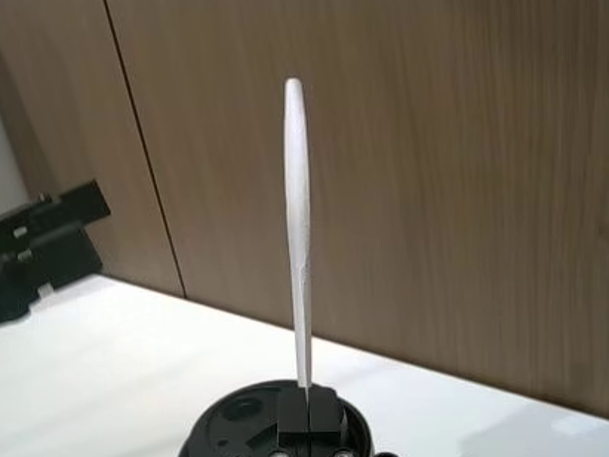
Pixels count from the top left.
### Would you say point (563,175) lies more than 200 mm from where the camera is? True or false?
True

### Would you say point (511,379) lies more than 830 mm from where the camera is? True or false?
False

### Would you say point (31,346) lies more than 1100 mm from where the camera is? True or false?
False

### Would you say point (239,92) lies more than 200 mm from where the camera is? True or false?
True

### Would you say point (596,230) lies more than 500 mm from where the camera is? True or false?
False

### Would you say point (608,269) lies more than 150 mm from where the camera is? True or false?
True

